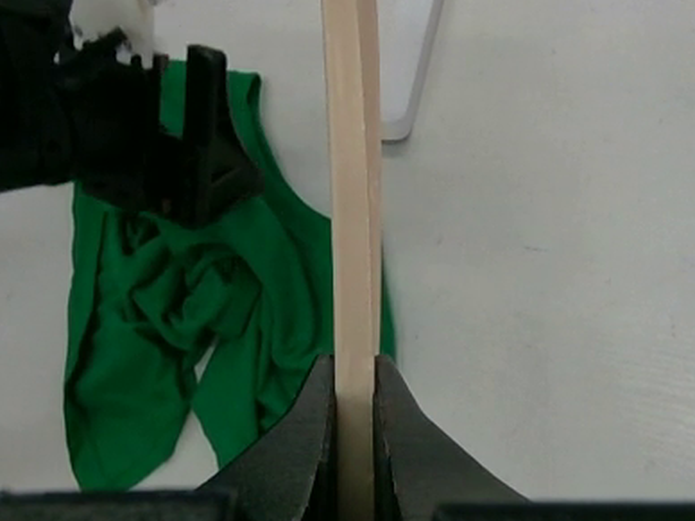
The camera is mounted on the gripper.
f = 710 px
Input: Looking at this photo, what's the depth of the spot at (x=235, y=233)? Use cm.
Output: 48.1 centimeters
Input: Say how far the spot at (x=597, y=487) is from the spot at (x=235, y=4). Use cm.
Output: 50.5 centimeters
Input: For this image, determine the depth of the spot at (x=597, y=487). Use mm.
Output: 391 millimeters
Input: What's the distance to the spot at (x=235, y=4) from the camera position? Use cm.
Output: 64.6 centimeters
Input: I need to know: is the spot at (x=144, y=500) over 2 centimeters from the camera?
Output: Yes
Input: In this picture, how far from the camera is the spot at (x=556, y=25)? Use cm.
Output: 50.4 centimeters
